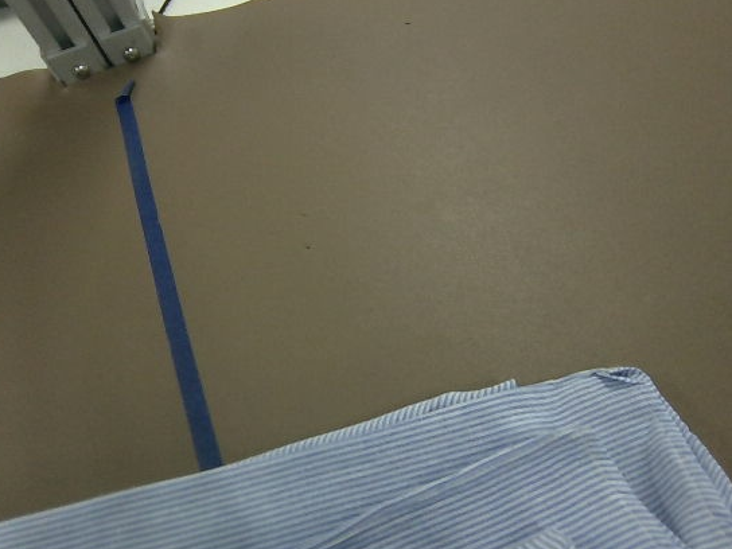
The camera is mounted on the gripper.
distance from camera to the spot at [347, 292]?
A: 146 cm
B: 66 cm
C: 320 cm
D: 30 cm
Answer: D
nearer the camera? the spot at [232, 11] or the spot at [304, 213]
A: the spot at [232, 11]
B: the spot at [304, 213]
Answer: B
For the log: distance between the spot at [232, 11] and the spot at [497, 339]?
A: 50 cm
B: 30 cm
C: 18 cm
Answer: B
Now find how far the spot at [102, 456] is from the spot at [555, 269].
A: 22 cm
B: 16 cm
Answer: A
